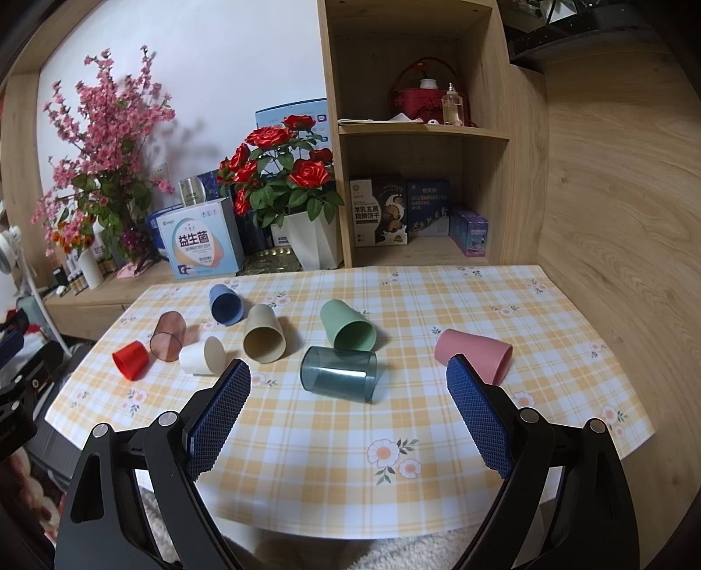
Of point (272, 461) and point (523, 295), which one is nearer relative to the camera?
point (272, 461)

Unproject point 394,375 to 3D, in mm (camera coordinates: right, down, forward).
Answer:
(71, 124, 383)

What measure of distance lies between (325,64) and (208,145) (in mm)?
650

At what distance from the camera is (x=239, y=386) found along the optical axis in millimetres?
100

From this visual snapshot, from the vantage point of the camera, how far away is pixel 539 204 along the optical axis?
0.549 metres

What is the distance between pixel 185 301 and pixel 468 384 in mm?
714

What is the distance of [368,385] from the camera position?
1.117 ft

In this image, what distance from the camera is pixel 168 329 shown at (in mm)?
426

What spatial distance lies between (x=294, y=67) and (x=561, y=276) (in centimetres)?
103.6

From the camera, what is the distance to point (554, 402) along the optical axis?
0.932 feet

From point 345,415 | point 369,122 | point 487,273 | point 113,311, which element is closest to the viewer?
point 345,415

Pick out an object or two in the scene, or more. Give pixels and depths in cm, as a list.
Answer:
- rose pot [312,239]: 66.3 cm
- pink cup [476,351]: 32.6 cm
- checked tablecloth [333,443]: 29.6 cm
- teal cup [338,374]: 32.6 cm

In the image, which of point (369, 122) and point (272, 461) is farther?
point (369, 122)

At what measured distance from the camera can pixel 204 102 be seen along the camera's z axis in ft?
2.454

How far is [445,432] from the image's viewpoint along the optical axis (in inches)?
11.42

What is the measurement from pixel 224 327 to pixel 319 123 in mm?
660

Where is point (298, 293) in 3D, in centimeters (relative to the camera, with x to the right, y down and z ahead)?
(-11.0, 0.3, 61.4)

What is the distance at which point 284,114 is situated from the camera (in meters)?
0.717
